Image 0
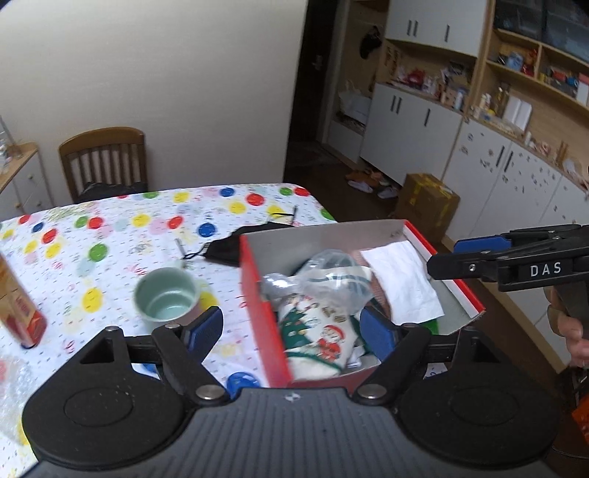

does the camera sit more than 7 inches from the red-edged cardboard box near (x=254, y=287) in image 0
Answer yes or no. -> yes
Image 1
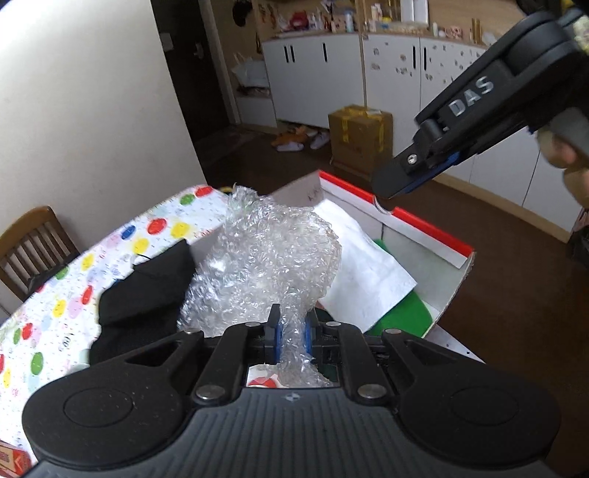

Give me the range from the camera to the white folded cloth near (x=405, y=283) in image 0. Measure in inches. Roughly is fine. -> 13
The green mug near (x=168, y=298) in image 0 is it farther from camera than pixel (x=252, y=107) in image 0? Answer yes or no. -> no
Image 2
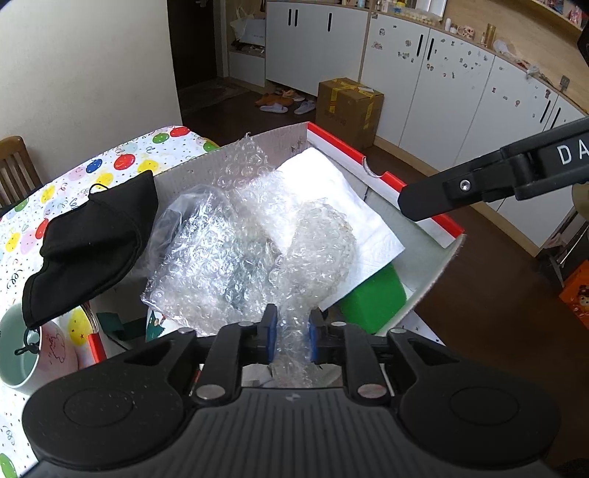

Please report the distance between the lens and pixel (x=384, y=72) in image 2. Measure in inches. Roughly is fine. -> 55
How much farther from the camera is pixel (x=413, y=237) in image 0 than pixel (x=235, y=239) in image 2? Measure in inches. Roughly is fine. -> 9
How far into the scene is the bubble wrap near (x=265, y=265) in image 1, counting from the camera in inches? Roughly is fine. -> 6
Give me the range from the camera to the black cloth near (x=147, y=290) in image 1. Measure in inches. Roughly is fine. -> 8
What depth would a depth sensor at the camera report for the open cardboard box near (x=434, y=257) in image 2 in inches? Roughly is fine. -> 9
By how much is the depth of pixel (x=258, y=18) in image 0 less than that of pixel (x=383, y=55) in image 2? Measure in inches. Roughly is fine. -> 17
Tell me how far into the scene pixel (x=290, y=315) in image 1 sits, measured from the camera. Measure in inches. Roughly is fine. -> 5
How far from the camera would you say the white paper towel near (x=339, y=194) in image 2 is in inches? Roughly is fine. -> 8
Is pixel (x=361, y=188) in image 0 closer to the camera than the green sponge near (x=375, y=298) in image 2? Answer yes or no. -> no
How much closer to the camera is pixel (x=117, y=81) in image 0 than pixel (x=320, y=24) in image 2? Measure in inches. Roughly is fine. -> 25
